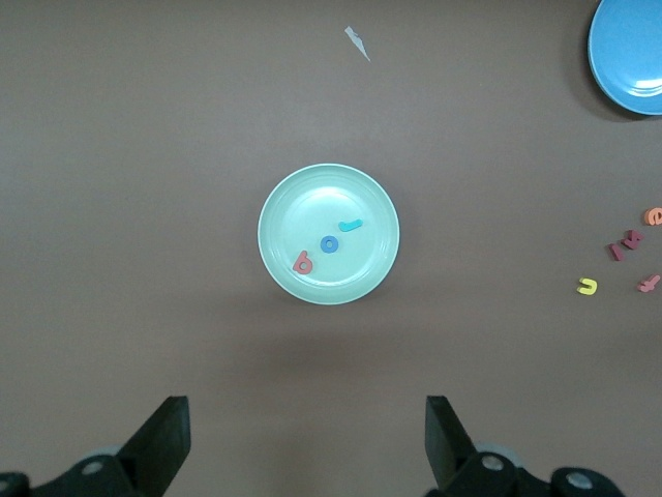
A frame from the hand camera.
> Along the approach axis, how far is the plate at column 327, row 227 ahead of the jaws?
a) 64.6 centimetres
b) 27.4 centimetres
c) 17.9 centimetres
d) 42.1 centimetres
d
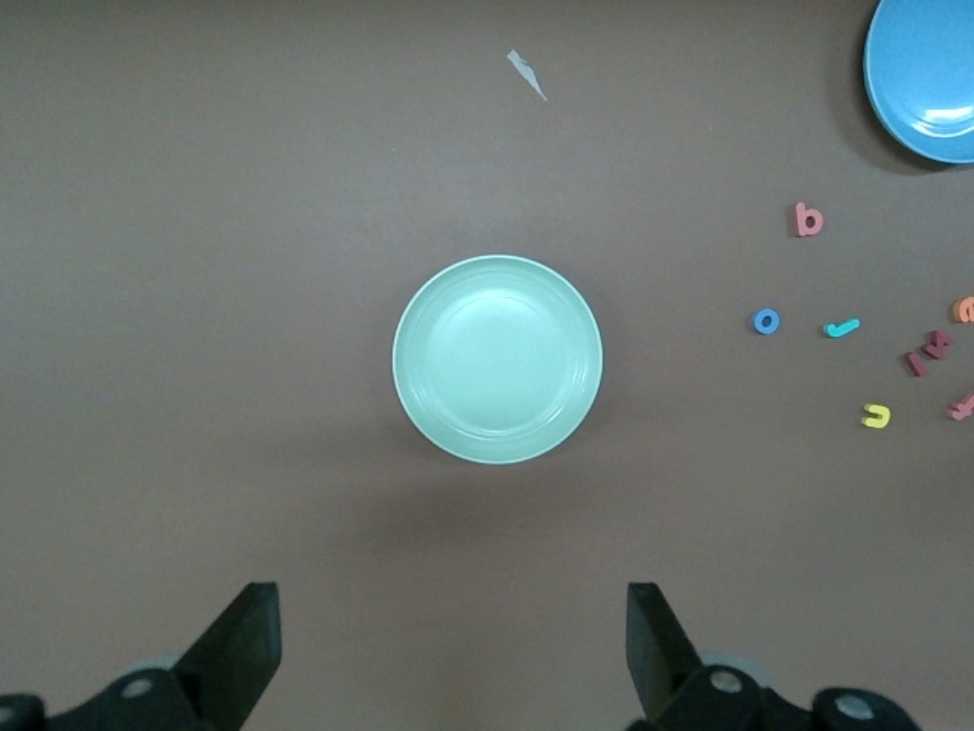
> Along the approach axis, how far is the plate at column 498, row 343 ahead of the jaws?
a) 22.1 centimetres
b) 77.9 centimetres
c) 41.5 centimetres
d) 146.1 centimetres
c
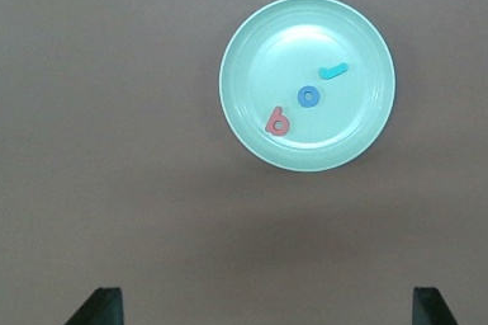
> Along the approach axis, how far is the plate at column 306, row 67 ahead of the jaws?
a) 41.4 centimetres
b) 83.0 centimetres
a
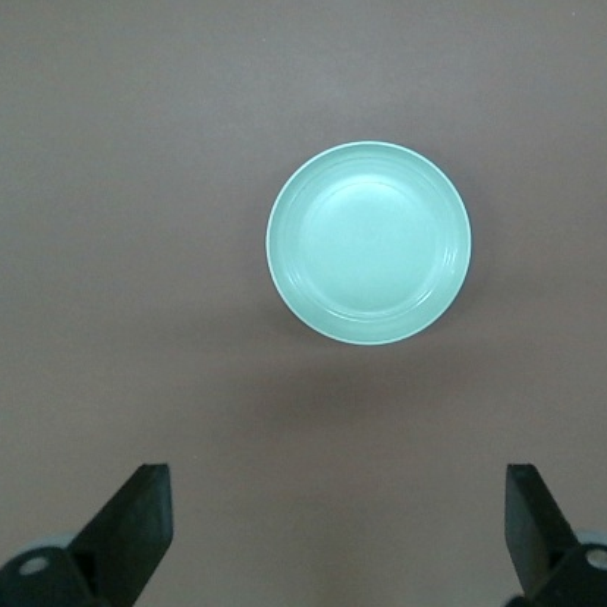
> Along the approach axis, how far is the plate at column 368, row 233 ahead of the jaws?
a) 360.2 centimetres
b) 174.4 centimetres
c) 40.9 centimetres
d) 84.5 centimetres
c
